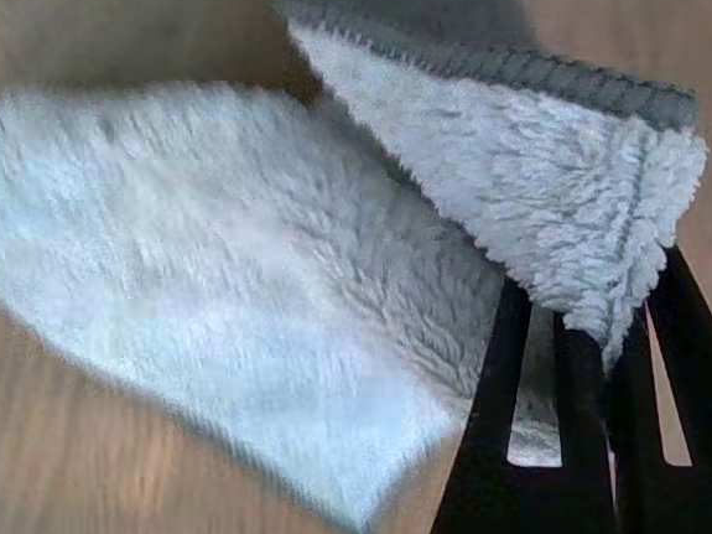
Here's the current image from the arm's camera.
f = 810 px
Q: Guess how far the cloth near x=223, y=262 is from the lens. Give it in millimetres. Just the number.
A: 226
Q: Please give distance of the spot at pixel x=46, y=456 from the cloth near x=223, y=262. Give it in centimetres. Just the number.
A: 9.7
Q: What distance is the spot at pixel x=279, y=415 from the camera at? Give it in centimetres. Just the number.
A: 26.3
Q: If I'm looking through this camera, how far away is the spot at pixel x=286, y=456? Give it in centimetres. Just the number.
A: 27.5
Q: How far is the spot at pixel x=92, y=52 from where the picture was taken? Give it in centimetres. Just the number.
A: 24.1
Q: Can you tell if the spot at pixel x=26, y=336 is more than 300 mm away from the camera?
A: no
